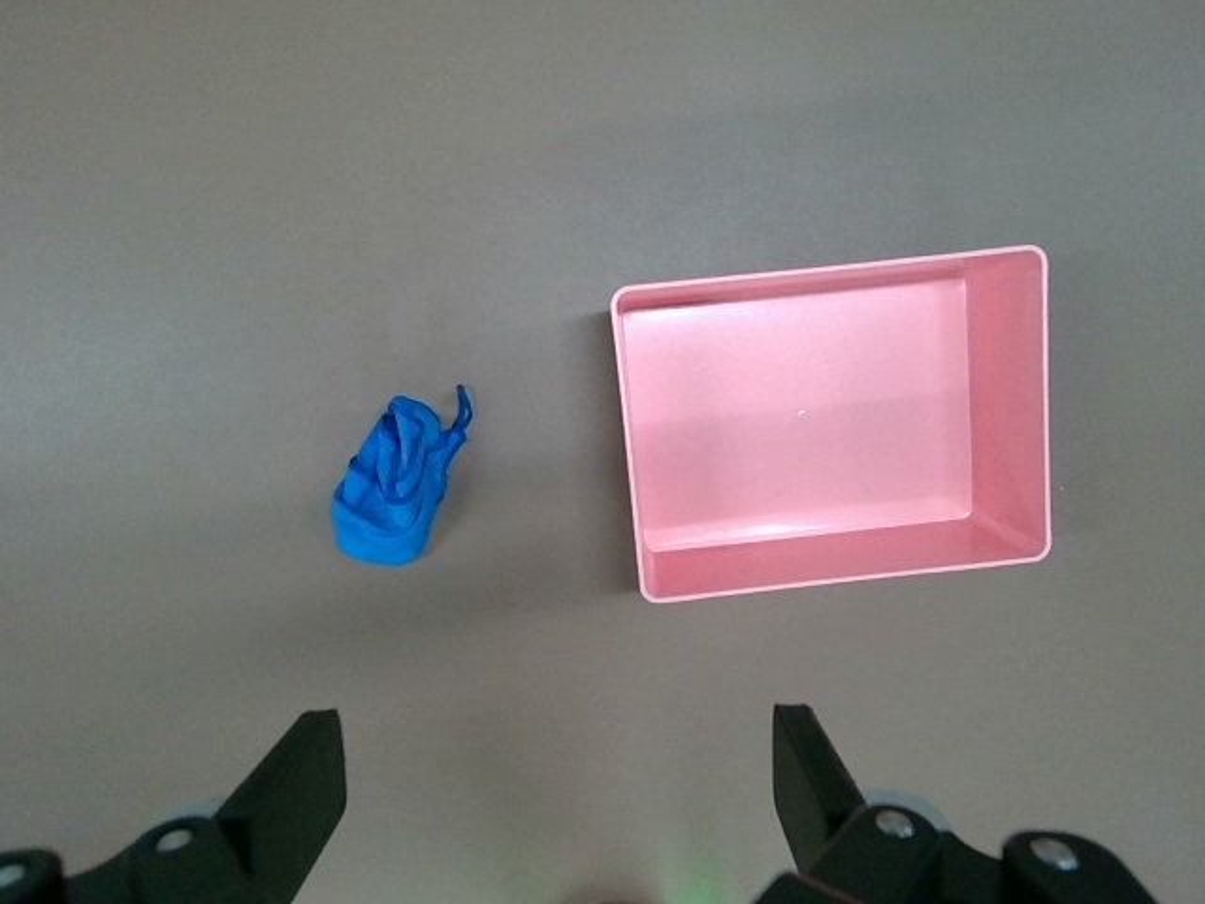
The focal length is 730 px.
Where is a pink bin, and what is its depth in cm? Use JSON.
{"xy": [835, 424], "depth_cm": 64.1}
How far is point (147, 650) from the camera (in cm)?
67.0
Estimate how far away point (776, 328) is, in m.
0.628
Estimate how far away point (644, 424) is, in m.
0.641
